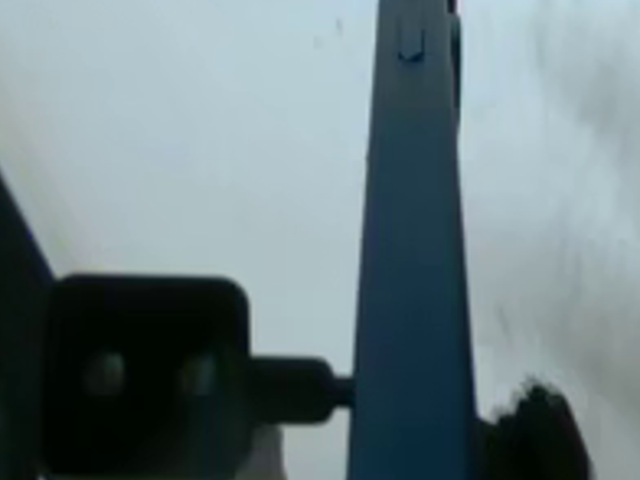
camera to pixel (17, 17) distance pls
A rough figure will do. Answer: 40 cm
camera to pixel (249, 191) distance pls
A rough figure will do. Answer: 48 cm
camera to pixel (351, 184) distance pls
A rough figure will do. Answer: 48 cm
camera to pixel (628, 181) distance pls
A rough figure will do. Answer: 51 cm
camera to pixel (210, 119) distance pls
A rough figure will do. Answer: 45 cm
